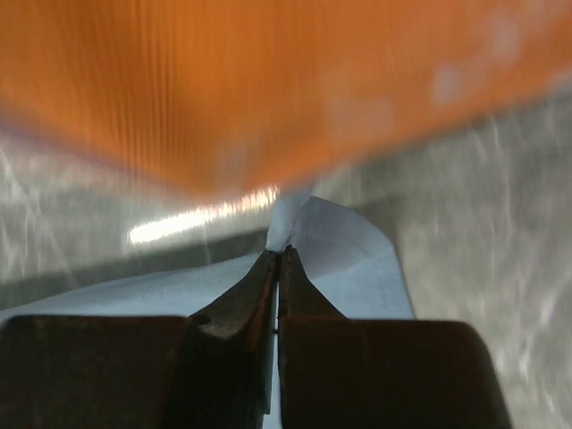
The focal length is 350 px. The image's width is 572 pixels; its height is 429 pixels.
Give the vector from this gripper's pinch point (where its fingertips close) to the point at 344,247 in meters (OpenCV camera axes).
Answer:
(0.043, 0.007, 0.110)

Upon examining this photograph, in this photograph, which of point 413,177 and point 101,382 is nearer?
point 101,382

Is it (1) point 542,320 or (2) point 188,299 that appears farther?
(2) point 188,299

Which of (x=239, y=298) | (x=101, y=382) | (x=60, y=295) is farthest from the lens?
(x=60, y=295)

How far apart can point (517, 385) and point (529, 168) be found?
0.156m

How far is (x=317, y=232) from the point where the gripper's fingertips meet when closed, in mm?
113

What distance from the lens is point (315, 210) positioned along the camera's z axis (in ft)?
0.851

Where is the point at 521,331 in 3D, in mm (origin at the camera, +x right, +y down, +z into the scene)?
(162, 84, 247)

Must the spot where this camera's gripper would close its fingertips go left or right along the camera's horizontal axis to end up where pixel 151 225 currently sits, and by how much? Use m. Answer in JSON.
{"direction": "left", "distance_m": 0.111}

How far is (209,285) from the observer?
285 millimetres

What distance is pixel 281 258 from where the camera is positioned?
0.128 metres

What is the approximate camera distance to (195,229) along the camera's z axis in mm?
282

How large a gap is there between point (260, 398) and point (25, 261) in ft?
1.119

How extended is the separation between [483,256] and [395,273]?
0.202ft

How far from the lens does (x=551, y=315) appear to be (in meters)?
0.242

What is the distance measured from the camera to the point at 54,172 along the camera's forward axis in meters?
0.299

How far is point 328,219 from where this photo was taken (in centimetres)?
25.9

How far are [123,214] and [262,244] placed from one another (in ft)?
0.397

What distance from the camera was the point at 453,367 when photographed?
0.031 m

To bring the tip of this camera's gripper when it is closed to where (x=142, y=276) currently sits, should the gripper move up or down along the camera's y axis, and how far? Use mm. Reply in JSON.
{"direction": "down", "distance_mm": 35}

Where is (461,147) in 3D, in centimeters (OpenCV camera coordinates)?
(11.5, -4.4, 24.0)

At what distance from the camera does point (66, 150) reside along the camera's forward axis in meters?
0.295

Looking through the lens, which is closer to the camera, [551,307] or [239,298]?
[239,298]

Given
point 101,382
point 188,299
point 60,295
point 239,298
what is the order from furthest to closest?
point 60,295 → point 188,299 → point 239,298 → point 101,382

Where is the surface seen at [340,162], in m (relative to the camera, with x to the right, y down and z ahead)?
(0.034, -0.037, 0.255)

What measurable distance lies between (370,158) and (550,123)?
0.386 feet
